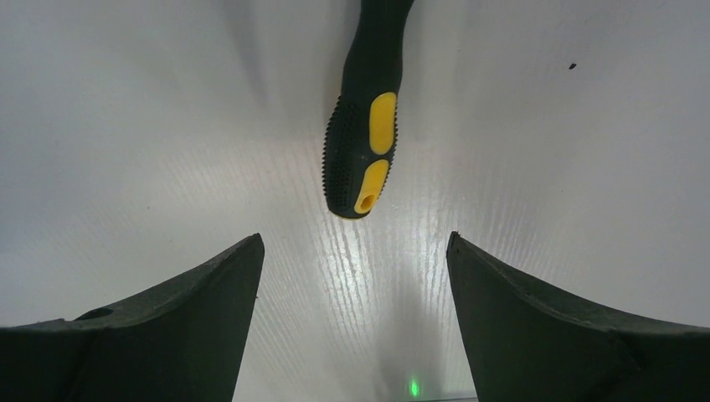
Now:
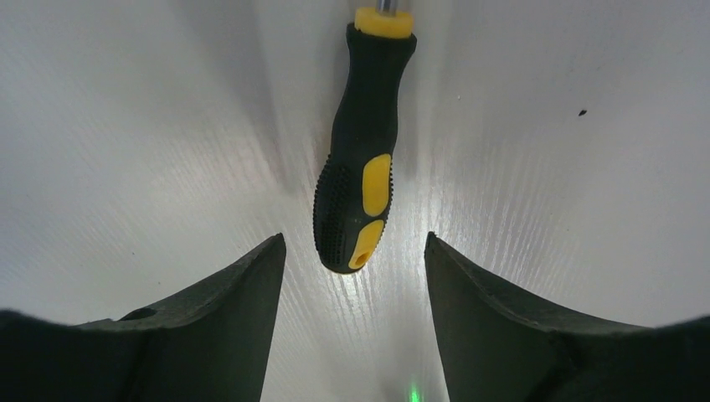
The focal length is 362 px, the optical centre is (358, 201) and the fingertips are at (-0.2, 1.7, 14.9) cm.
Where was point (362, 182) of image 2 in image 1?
[369, 119]
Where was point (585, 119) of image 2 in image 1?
[574, 73]
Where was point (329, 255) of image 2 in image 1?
[337, 196]
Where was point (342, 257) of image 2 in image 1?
[349, 198]
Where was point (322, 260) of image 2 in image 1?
[330, 204]
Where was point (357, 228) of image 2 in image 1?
[364, 165]
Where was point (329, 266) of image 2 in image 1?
[336, 211]
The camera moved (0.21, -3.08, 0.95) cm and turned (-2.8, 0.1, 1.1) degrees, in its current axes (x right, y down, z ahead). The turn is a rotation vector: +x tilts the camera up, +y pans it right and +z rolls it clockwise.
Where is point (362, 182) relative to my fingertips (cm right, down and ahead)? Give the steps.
In image 1: (369, 119)
Lens distortion: small
Without the rotation = (369, 119) rotated by (2.8, -0.1, -1.1) degrees = (367, 100)
Shift in y = 100 - 182 = -82 px
Pixels from centre = 100 - 201 = -101 px
Depth = (focal length * move down - pixels from centre * move ahead) / shift = (362 * (-3.08) - (-101) * 0.95) / (-82) = (-1114.96 - (-95.95)) / (-82) = -1019.01 / (-82) = 12.4 cm
Right of the camera = (x - centre x) * depth / focal length = (362 - 358) * 12.4 / 362 = 0.1 cm
Down from the camera = (y - centre y) * depth / focal length = (182 - 201) * 12.4 / 362 = -0.7 cm
From the fingertips = (right, down, depth) - fingertips = (0.1, -0.7, 12.4) - (-0.2, 1.7, 14.9) = (0.3, -2.4, -2.5) cm
Would closing now pinch that exact spot? no
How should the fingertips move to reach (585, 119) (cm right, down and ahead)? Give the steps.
In image 1: (574, 73)
Lens distortion: small
Without the rotation = (574, 73) rotated by (2.8, -0.1, -1.1) degrees = (575, 49)
Shift in y = 49 - 119 = -70 px
Pixels from centre = 49 - 201 = -152 px
Depth = (focal length * move down - pixels from centre * move ahead) / shift = (362 * (-3.08) - (-152) * 0.95) / (-70) = (-1114.96 - (-144.4)) / (-70) = -970.56 / (-70) = 13.9 cm
Right of the camera ≈ 8.9 cm
Down from the camera ≈ -3.2 cm
From the fingertips = (right, down, depth) - fingertips = (8.9, -3.2, 13.9) - (-0.2, 1.7, 14.9) = (9.1, -4.9, -1.0) cm
Would closing now pinch that exact spot? no
